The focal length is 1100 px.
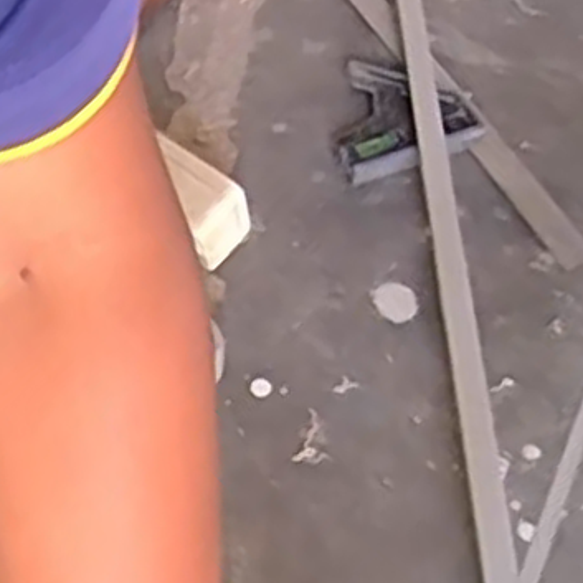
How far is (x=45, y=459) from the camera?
0.995ft

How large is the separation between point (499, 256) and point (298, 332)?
0.498 ft

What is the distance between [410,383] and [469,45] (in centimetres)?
32.2

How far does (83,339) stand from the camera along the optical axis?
0.297 m

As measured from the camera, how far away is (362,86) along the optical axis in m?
0.808

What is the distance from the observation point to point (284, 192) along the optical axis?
2.421 ft

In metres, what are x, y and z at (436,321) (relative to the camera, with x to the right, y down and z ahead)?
(0.089, 0.018, 0.685)

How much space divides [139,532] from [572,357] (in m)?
0.432

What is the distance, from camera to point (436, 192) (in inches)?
28.90

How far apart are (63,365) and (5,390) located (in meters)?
0.020

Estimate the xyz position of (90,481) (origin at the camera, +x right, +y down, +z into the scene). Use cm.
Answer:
(-5.6, 5.3, 30.2)

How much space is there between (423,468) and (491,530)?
54mm

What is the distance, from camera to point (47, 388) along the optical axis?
301 mm

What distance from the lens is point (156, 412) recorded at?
29.8cm

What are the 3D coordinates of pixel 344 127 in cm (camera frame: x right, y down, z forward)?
(3.6, -11.4, 77.4)

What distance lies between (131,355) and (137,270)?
0.023 m

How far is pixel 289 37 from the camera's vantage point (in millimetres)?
838

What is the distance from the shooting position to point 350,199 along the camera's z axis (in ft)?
2.424
